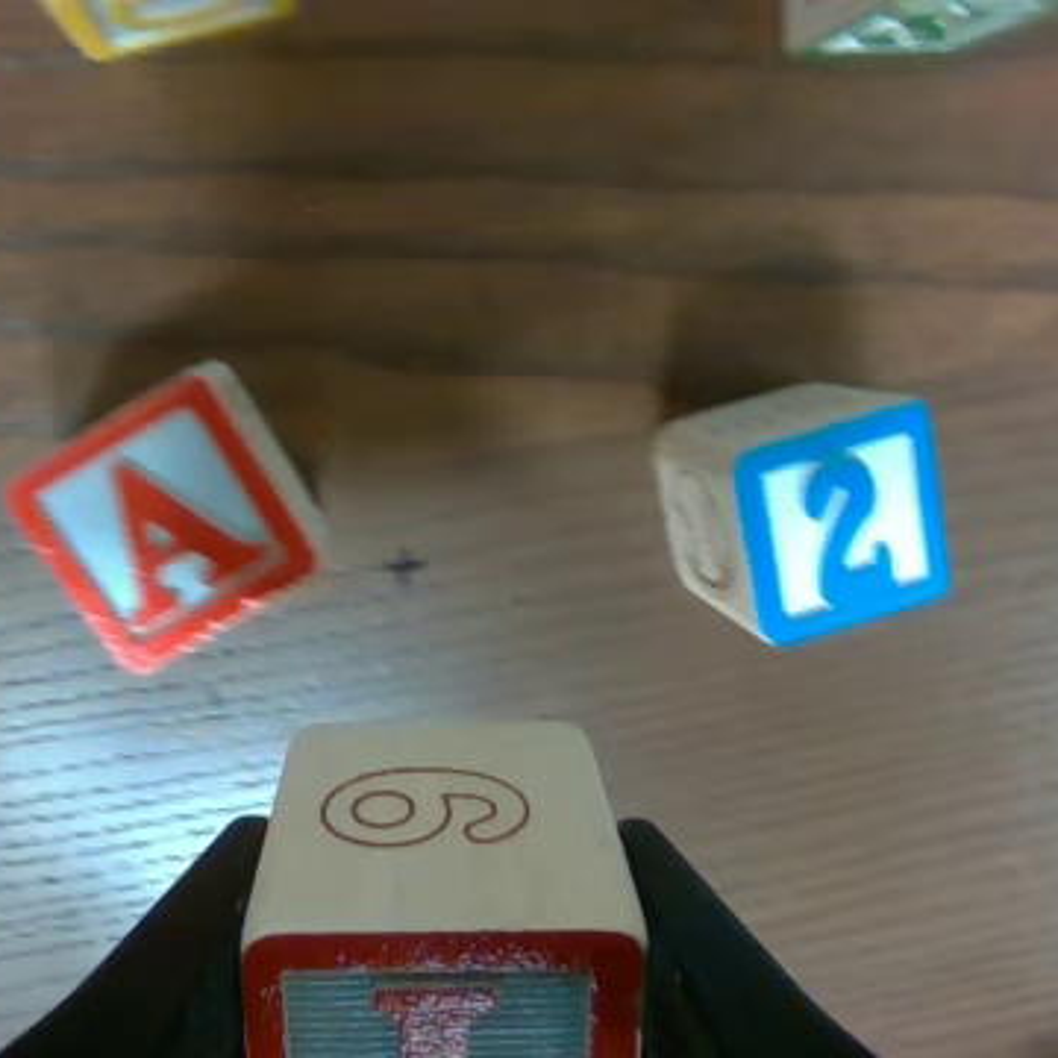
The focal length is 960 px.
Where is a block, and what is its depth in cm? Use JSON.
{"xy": [445, 921], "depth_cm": 7.0}
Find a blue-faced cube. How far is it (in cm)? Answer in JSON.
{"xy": [797, 468], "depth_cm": 13.0}
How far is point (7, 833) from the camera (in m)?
0.157
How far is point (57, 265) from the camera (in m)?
0.139
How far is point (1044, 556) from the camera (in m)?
0.173
